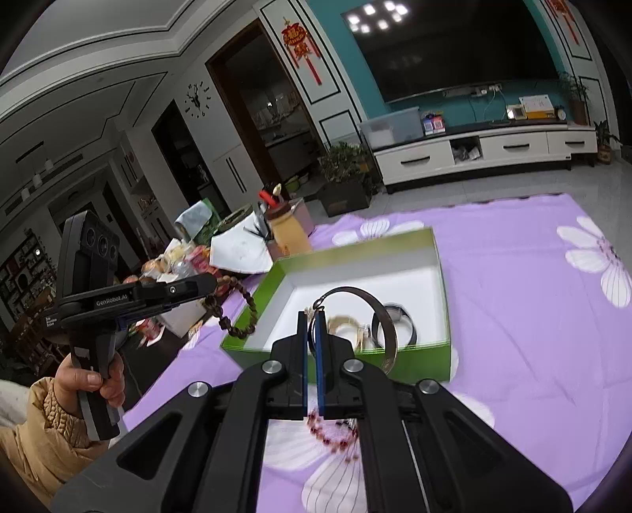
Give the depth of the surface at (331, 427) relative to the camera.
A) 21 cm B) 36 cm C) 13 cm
A)

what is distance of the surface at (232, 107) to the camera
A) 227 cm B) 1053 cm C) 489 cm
A)

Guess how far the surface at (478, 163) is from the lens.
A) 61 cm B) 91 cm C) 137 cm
C)

